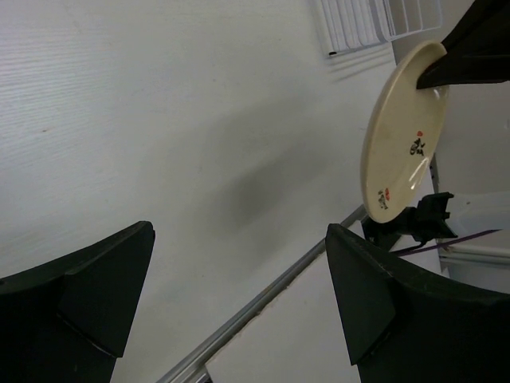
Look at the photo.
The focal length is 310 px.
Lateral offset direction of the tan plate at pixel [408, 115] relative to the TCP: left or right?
Right.
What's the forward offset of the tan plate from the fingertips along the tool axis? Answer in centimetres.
15.2 cm.
